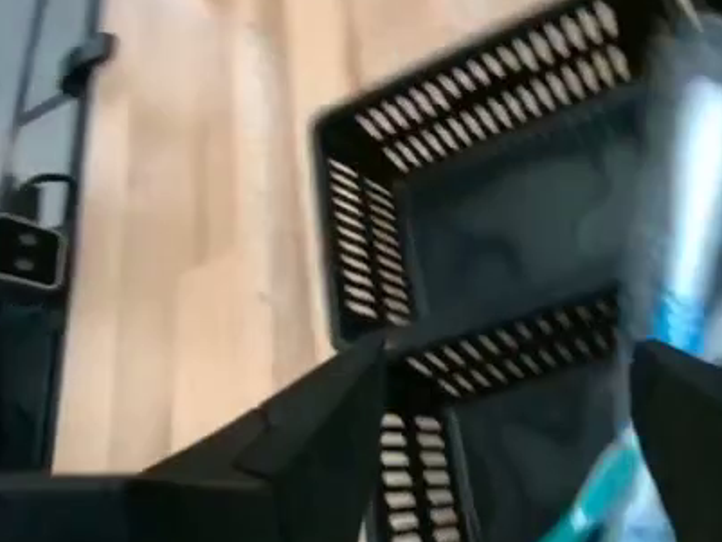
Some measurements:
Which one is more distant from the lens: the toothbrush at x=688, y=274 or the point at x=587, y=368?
point at x=587, y=368

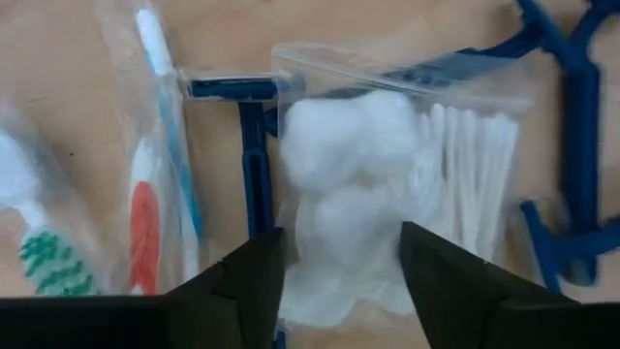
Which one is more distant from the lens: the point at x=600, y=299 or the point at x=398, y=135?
point at x=600, y=299

